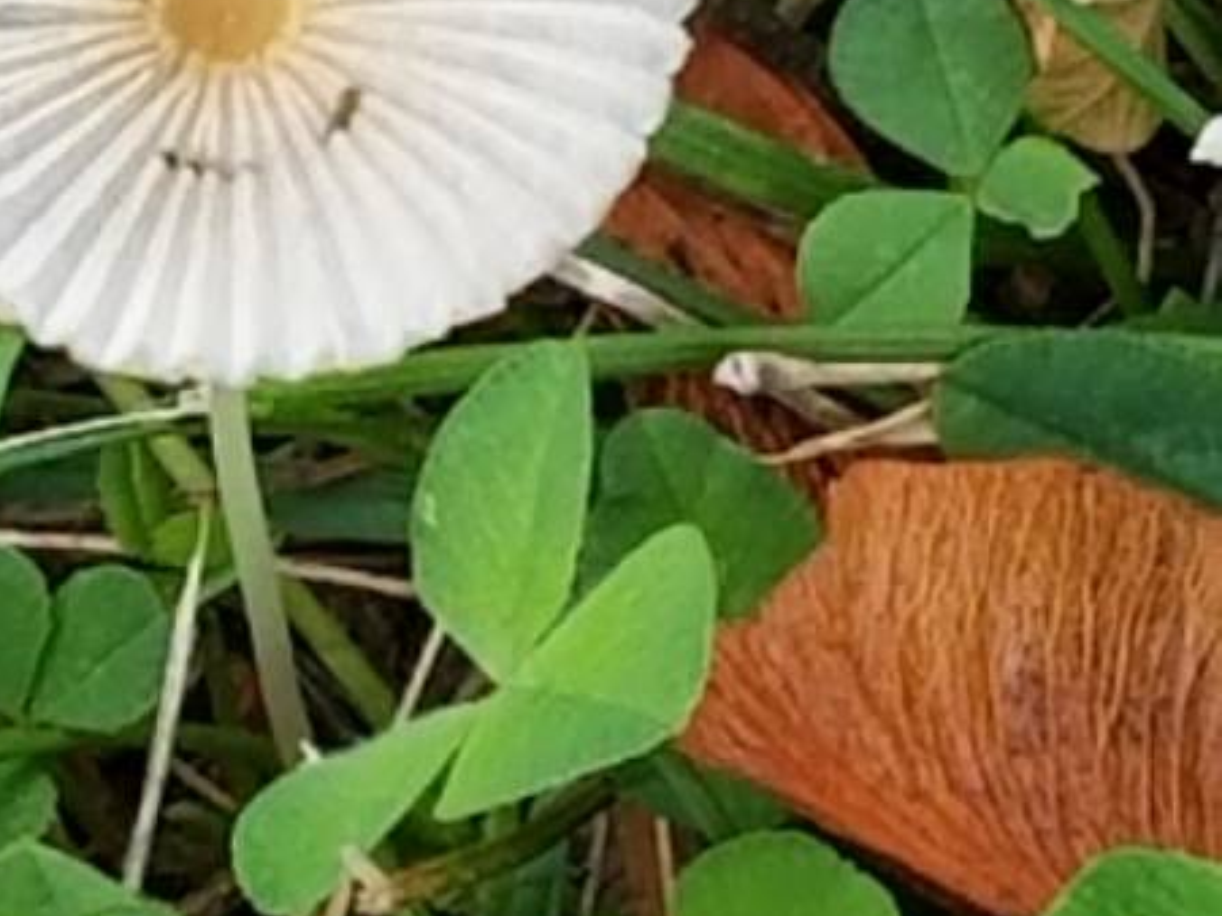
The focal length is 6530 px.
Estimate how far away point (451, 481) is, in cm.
20.9
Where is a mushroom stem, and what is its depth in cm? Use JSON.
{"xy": [256, 570], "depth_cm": 21.7}
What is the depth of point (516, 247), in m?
0.20
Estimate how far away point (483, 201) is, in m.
0.20
